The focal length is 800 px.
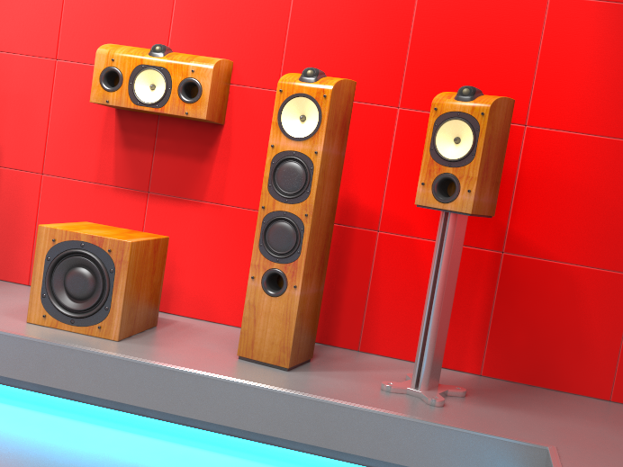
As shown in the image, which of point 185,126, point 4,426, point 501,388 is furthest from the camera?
point 185,126

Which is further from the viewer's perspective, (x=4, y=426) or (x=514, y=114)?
(x=514, y=114)

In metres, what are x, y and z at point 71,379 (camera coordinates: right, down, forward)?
(-0.80, 0.49, 2.67)

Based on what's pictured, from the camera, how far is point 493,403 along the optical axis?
277 centimetres

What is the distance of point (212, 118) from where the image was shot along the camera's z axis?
3188 millimetres

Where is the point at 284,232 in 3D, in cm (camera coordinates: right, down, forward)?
(-9, 0, 275)

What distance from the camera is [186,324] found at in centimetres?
328

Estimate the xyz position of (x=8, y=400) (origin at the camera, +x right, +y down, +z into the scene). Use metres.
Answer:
(-1.05, 0.58, 2.78)

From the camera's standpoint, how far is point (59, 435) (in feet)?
8.29

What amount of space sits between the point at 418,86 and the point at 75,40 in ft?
4.88

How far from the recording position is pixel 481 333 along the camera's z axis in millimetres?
3156

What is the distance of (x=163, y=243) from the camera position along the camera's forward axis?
10.1ft

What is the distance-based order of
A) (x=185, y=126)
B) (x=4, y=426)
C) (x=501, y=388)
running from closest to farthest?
(x=4, y=426)
(x=501, y=388)
(x=185, y=126)

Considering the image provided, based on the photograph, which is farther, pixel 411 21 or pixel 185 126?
pixel 185 126

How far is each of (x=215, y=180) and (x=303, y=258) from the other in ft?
2.59

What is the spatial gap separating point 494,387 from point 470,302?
13.7 inches

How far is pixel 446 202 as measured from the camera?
261 cm

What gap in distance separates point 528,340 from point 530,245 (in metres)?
0.38

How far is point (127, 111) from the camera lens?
343 cm

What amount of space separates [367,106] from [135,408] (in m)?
1.47

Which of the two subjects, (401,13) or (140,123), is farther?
(140,123)

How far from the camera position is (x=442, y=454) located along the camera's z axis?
7.94 ft

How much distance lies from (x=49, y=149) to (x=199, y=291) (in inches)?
35.8
